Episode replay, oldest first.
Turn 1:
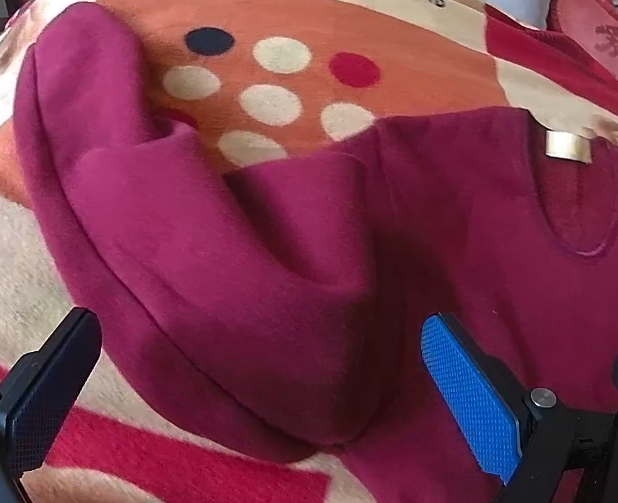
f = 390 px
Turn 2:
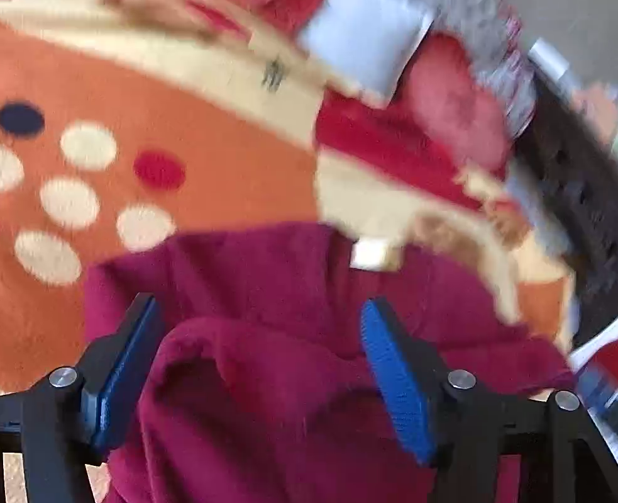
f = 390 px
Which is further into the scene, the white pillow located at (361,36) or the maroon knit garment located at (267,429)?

The white pillow is the farther one.

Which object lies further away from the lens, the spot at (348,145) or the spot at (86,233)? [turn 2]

The spot at (348,145) lies farther out.

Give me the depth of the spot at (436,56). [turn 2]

Looks like 33.0in.

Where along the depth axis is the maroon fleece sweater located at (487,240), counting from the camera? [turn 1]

Depth: 8.9in.

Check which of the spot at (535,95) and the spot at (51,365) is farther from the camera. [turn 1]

The spot at (535,95), I'd say.

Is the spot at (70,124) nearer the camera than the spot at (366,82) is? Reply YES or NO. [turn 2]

YES.

